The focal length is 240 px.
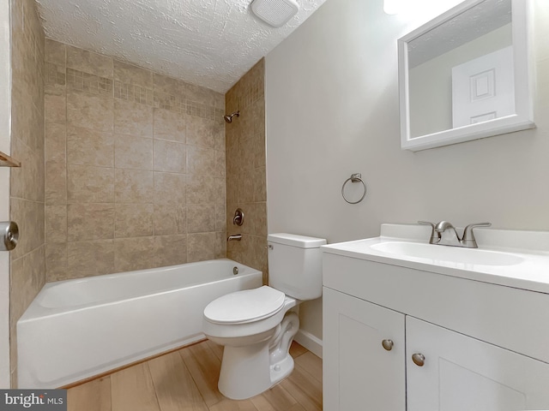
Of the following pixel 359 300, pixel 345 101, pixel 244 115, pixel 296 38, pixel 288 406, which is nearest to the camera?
pixel 359 300

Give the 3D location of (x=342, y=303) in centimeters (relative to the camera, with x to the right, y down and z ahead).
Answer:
(25, 36, 88)

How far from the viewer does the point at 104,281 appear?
6.31ft

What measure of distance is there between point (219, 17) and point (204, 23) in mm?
125

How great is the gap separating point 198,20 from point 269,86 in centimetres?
67

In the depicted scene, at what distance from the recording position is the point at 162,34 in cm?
176

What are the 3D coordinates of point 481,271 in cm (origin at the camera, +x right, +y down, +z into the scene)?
(48, 16, 55)

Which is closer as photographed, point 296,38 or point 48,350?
point 48,350

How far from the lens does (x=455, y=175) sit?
3.17ft

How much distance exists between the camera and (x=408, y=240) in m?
1.07

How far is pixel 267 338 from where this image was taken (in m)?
1.27

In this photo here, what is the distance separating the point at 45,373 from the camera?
1.26 m

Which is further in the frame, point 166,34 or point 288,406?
point 166,34

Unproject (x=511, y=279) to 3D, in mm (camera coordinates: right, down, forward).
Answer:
(509, 159, 508)

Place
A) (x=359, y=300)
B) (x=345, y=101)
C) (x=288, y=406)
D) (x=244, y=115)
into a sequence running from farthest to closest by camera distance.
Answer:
(x=244, y=115), (x=345, y=101), (x=288, y=406), (x=359, y=300)

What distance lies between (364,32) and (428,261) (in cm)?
126

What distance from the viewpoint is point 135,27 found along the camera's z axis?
1.69 m

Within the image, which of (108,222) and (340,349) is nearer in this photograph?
(340,349)

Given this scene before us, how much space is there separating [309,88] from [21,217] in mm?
1829

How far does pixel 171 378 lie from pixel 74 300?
104 cm

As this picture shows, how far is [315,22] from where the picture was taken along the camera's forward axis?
1574 mm

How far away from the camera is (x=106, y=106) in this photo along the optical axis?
200 centimetres

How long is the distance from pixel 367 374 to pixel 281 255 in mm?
834
